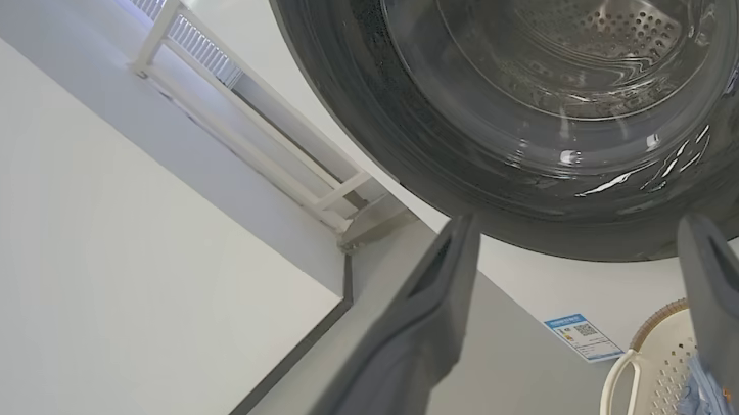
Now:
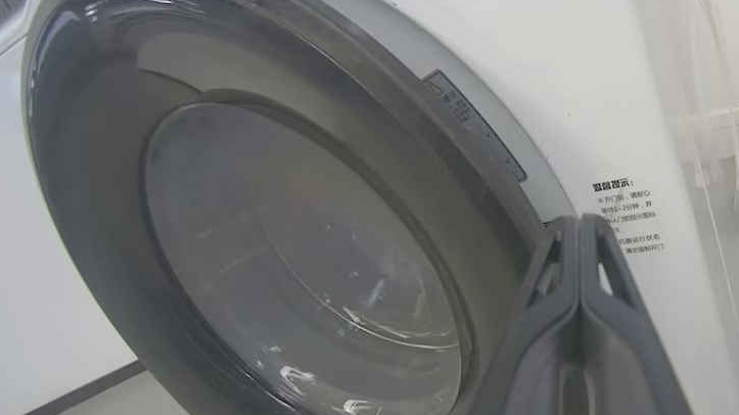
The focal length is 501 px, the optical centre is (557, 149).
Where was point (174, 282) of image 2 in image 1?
[422, 98]
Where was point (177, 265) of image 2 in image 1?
[420, 80]
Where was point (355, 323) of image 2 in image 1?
[583, 84]
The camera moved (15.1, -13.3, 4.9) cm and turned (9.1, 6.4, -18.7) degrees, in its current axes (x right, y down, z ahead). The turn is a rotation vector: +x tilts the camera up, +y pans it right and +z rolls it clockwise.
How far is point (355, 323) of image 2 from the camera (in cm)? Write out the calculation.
In image 1: (583, 84)
Lens distortion: small
Without the rotation = (583, 84) rotated by (-9.1, -6.4, 18.7) degrees = (534, 165)
Shift in x = 534 - 355 = 179 px
Pixels from centre = 534 - 557 = -23 px
Depth = (focal length * move right - pixels from centre * move ahead) / shift = (501 * 15.1 - (-23) * 4.9) / 179 = (7565.1 - (-112.7)) / 179 = 7677.8 / 179 = 42.9 cm
